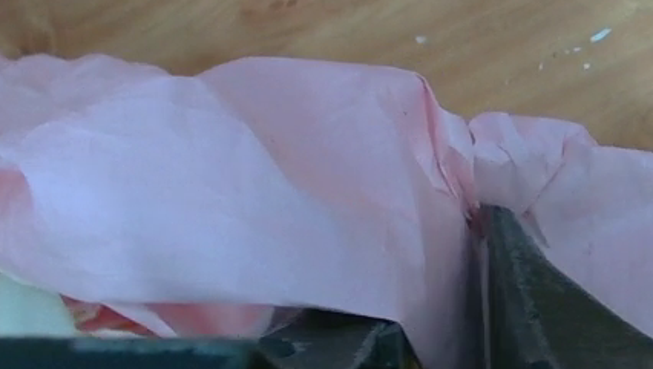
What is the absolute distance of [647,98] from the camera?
0.24 meters

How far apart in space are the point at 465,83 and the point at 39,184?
0.538ft

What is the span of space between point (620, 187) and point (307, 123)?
0.232 feet

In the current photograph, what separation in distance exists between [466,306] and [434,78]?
0.472 ft

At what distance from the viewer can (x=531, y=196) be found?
0.14 metres

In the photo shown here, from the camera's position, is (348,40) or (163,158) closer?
(163,158)

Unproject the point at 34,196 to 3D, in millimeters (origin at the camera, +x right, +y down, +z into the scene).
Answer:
(-49, 2, 127)

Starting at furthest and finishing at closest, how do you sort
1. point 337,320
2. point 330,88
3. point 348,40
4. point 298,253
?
1. point 348,40
2. point 330,88
3. point 298,253
4. point 337,320

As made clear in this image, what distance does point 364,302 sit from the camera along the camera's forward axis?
0.09m

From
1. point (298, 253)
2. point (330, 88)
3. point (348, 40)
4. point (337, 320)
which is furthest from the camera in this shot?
point (348, 40)

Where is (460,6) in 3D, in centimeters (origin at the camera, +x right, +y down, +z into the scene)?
(5.1, -6.8, 24.7)

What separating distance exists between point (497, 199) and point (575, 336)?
0.223 ft

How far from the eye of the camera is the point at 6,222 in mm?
129

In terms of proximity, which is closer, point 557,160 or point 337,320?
point 337,320

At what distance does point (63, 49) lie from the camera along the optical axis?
26.8 cm

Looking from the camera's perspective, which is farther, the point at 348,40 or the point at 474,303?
the point at 348,40

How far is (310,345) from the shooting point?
78mm

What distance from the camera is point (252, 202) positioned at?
0.12 m

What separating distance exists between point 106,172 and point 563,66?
180mm

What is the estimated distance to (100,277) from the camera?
12.3 cm

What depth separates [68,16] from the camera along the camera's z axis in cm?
26.6

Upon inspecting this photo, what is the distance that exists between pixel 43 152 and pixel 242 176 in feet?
0.11

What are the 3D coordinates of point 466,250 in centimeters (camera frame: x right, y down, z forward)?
(2.8, 1.3, 13.0)
